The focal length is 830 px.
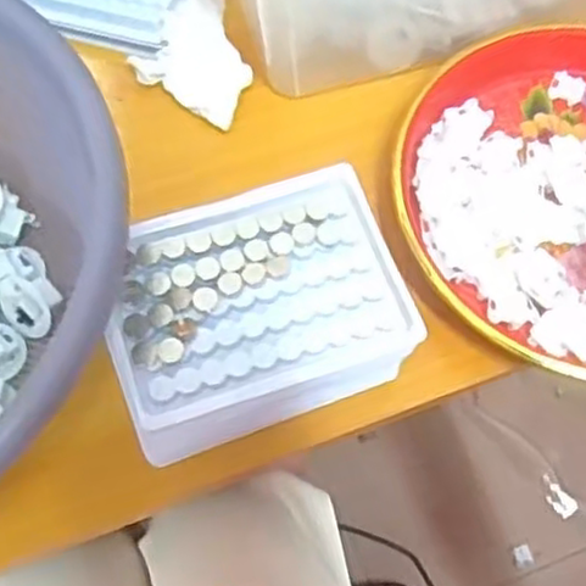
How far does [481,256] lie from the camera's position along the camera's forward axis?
0.45 meters

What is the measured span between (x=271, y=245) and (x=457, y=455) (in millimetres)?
602

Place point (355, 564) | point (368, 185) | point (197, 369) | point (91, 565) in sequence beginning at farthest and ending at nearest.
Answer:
point (355, 564) > point (368, 185) > point (91, 565) > point (197, 369)

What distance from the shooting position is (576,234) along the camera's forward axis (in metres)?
0.46

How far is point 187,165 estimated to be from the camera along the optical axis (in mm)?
483

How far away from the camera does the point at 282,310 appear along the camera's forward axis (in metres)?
0.38

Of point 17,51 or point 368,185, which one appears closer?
point 17,51

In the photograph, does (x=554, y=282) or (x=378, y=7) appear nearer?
(x=554, y=282)

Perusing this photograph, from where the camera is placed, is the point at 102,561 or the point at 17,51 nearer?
the point at 17,51

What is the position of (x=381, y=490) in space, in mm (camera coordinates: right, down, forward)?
(96, 213, 892)

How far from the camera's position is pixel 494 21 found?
51.2cm

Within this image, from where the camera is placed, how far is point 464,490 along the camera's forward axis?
0.90 metres

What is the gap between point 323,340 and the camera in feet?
1.21

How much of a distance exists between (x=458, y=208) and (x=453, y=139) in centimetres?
4.3

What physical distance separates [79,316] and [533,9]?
359mm

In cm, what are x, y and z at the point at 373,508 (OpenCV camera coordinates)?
(8.6, 23.0, 88.2)

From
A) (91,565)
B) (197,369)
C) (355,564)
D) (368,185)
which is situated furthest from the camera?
(355,564)

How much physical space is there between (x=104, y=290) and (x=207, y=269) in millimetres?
64

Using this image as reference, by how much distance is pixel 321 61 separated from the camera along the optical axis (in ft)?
1.64

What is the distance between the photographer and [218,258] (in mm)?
378

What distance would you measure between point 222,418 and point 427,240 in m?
0.15

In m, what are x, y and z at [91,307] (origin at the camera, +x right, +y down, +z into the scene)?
(-0.076, 0.006, 0.318)

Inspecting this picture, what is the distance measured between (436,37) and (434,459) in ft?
1.76
